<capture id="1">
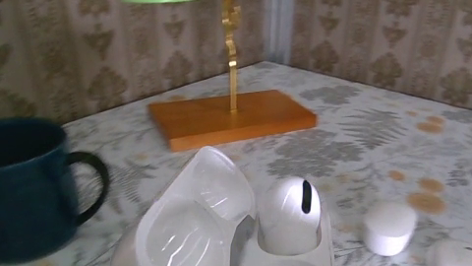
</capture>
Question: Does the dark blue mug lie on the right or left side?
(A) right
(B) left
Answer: B

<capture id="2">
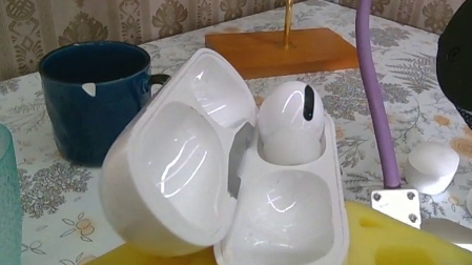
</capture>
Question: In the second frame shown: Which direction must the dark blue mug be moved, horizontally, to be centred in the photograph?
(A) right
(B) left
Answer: A

